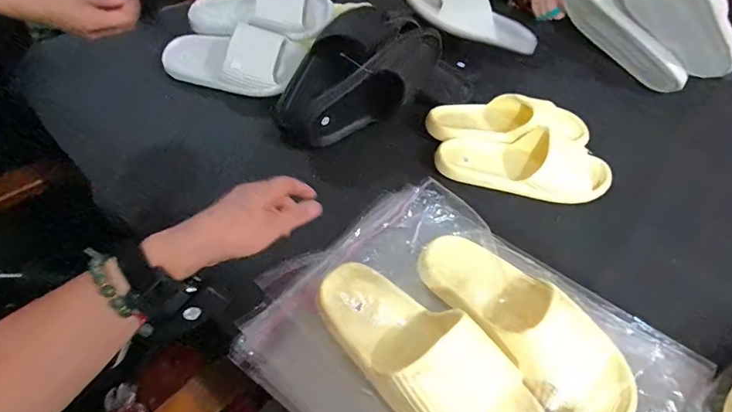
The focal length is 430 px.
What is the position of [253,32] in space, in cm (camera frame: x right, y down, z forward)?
(-18.2, -28.1, 69.4)

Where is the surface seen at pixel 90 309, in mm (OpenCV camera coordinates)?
(-209, 79, 322)

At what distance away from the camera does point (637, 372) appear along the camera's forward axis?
426 mm

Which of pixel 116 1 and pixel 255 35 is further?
pixel 255 35

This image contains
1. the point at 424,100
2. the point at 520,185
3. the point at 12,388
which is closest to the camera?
the point at 12,388

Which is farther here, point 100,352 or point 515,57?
point 515,57

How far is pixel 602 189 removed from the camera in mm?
608

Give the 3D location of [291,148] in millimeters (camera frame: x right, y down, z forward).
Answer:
(-110, -84, 628)

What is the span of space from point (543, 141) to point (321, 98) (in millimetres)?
324

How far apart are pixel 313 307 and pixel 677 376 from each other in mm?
372

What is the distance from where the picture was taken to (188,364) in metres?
0.541

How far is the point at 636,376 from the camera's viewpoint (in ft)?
1.384

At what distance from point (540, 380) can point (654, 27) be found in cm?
60.2

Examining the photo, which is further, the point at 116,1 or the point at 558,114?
the point at 558,114

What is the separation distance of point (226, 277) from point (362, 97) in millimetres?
322

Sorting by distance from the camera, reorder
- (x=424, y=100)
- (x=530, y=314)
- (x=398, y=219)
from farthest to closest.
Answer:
(x=424, y=100)
(x=398, y=219)
(x=530, y=314)

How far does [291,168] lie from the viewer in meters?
0.629

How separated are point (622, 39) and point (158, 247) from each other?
819mm

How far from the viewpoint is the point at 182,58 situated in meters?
0.733

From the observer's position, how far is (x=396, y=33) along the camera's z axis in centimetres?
66.0

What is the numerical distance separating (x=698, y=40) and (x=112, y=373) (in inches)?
37.77

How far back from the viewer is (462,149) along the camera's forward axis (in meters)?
0.649

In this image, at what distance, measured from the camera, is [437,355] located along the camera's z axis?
39.5 cm
